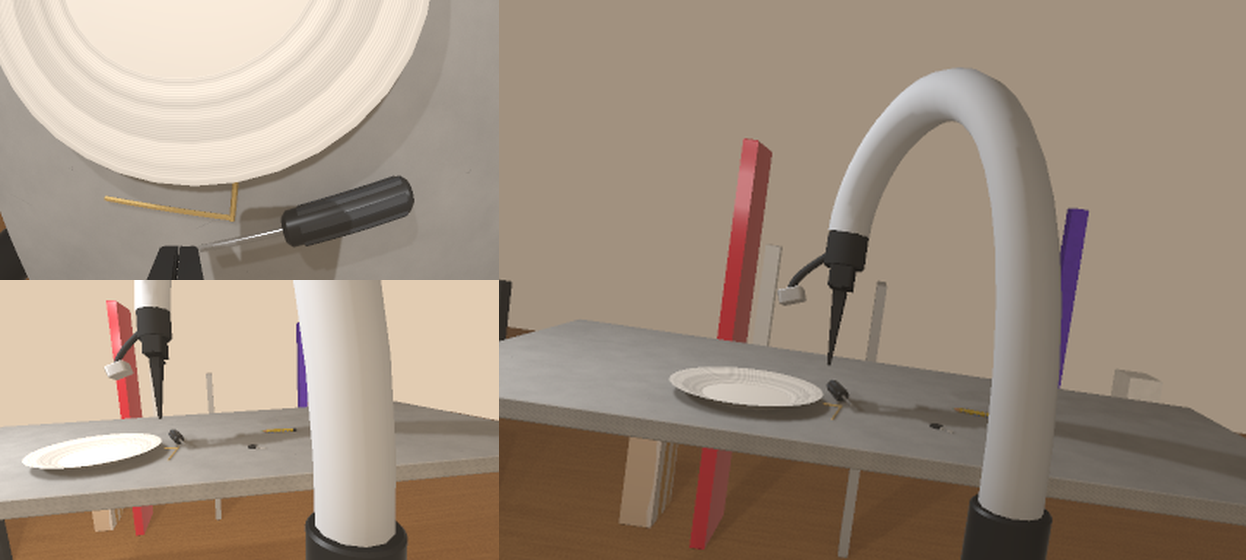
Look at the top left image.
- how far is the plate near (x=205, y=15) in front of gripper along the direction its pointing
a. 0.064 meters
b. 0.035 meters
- a.
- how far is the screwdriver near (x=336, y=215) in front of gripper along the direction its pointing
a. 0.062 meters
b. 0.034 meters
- b.
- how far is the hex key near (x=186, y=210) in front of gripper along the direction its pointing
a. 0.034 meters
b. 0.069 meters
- b.
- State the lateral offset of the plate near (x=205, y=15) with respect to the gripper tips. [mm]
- right 10 millimeters
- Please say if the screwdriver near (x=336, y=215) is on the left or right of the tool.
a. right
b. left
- a.
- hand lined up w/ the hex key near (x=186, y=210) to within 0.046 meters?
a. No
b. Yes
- b.
